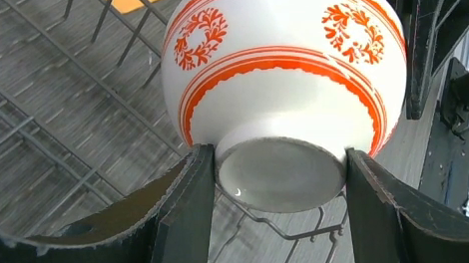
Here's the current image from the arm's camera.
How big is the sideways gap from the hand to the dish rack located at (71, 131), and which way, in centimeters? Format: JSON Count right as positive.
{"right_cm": -16.9}
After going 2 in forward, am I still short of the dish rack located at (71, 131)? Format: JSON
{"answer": true}
